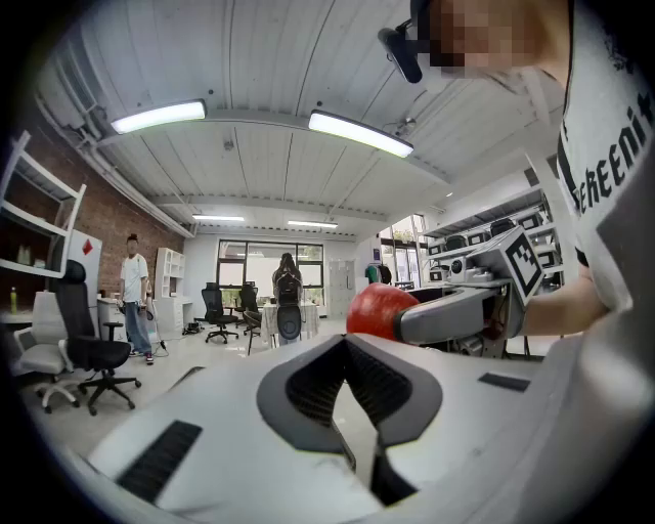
1. From the camera's viewpoint, is pixel x=389, y=128 closer in than pixel x=358, y=204?
1. No
2. Yes
2
2. Pixel x=450, y=229 vs pixel x=202, y=260: is the first one nearer the camera?
1. No
2. Yes
2
3. What's the front-to-back distance from pixel x=393, y=133 to pixel x=313, y=159, relative to the camera?
1. 0.89 metres
2. 0.48 metres
2
